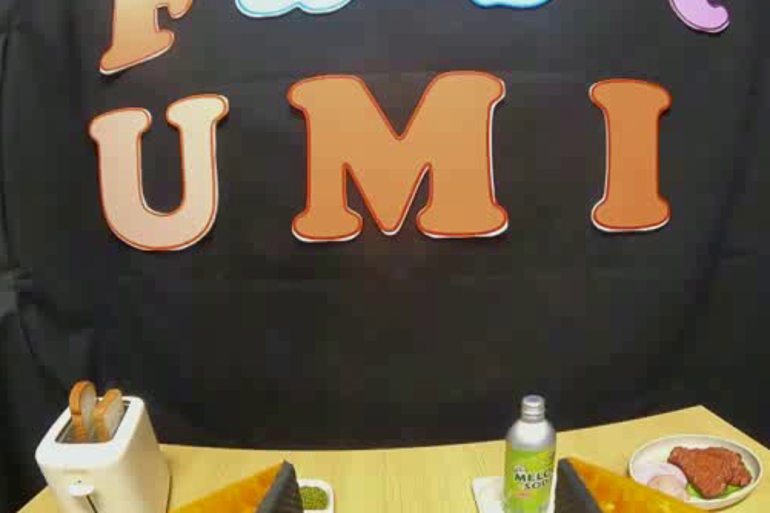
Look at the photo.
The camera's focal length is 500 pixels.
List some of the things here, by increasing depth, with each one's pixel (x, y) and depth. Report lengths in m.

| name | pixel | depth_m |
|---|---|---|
| plate of food | [706, 472] | 0.535 |
| orange letter | [117, 132] | 0.776 |
| orange letter | [446, 140] | 0.784 |
| orange letter | [630, 201] | 0.810 |

